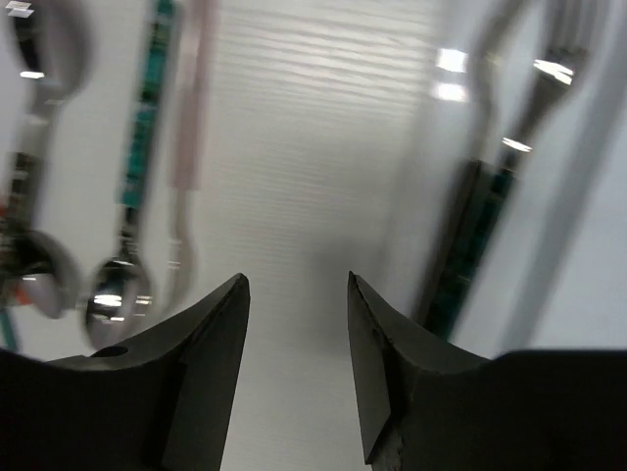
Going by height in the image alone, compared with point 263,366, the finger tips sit higher.
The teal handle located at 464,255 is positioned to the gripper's right.
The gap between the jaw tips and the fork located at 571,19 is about 173 mm.
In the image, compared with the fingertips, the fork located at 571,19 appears higher.
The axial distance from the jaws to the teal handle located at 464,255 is 45 mm.
